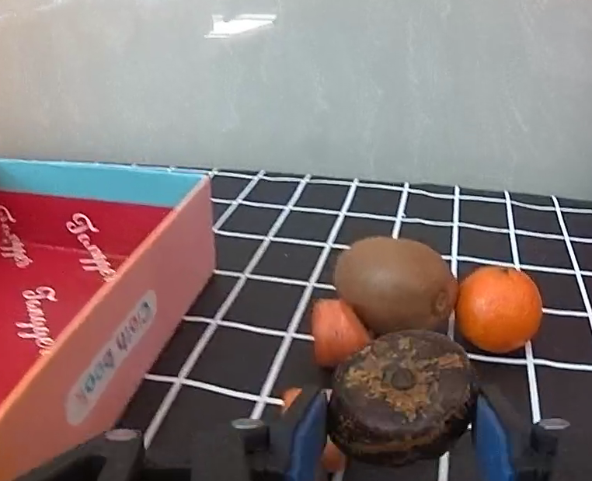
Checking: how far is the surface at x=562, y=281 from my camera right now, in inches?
About 12.5 in
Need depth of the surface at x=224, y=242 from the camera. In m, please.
About 0.369 m
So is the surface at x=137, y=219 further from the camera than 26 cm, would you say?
Yep
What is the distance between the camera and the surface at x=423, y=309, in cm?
About 25.1 cm
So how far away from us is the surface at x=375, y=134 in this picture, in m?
About 0.482 m
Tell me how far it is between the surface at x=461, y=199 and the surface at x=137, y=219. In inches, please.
About 9.2 in
